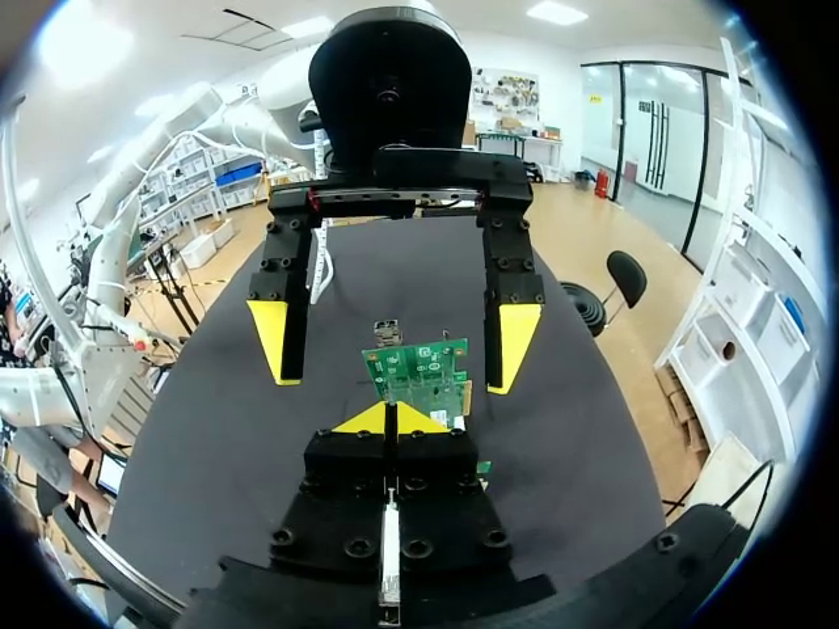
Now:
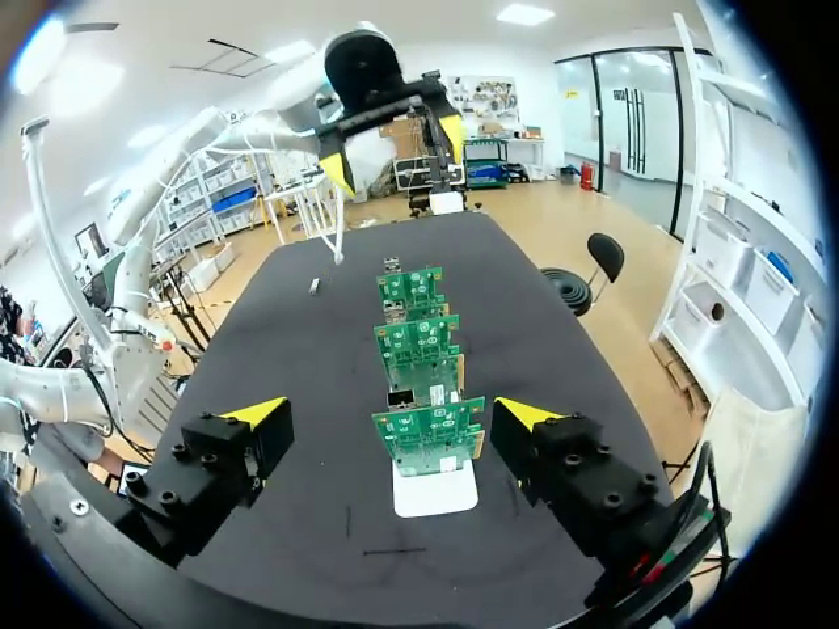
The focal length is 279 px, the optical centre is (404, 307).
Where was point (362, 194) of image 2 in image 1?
hidden
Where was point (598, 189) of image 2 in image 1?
[612, 198]
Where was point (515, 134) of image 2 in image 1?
[534, 132]
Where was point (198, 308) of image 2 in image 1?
[189, 288]
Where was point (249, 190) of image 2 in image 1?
[255, 165]
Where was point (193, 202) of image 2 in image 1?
[197, 174]
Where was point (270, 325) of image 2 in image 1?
[245, 343]
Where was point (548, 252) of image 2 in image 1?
[561, 261]
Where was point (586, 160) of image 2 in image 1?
[603, 167]
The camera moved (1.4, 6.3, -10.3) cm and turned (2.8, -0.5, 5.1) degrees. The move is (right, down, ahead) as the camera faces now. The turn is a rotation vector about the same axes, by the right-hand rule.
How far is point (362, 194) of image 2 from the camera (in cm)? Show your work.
In image 1: hidden, so can't triangulate
Depth by eye ≈ 368.6 cm
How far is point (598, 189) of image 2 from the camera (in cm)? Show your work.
In image 1: (612, 198)
Lens distortion: too large to triangulate
Depth by eye ≈ 318.9 cm
